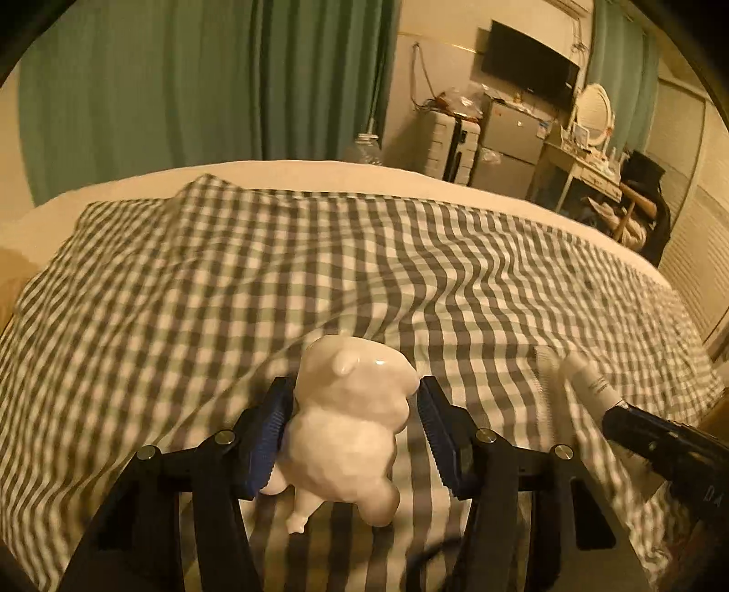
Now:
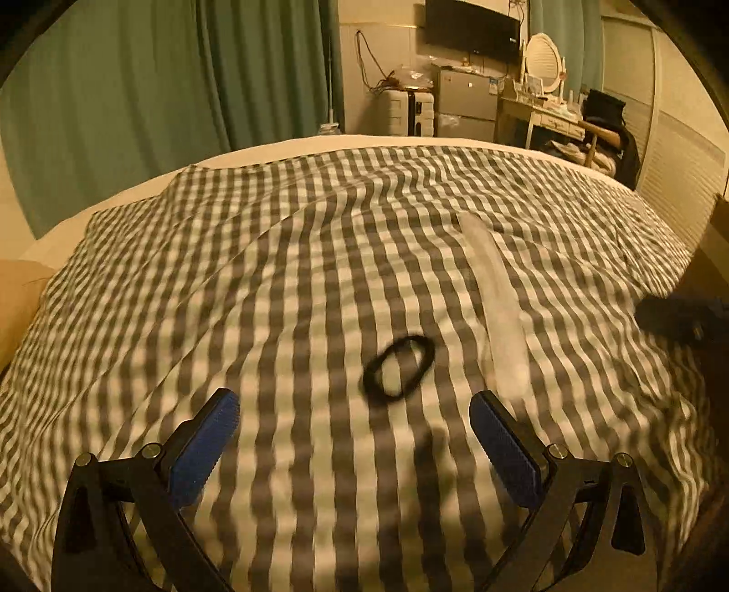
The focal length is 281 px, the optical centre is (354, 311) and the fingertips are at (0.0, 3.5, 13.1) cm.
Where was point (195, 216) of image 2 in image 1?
[200, 263]
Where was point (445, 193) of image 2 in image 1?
[519, 299]
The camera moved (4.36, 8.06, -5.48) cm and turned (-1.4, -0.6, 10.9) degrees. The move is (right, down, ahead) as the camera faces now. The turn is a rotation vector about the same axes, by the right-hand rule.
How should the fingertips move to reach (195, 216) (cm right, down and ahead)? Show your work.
Same point in image 1: (200, 263)
Lens distortion: too large to triangulate
Depth ≈ 25.1 cm
Right of the camera ≈ -16.9 cm
Down from the camera ≈ -10.1 cm
Offset = (right, down, depth) - fingertips = (-16.9, -10.1, 25.1) - (0.0, 3.5, 13.1) = (-16.9, -13.6, 12.0) cm
Would the fingertips close on that exact spot? no
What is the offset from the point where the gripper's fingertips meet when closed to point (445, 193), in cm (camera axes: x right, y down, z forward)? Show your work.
Same point in image 1: (519, 299)
Lens distortion: too large to triangulate
Depth ≈ 25.7 cm
Right of the camera ≈ 9.3 cm
Down from the camera ≈ -12.0 cm
Offset = (right, down, depth) - fingertips = (9.3, -12.0, 25.7) - (0.0, 3.5, 13.1) = (9.3, -15.5, 12.6) cm
Would the fingertips close on that exact spot? no
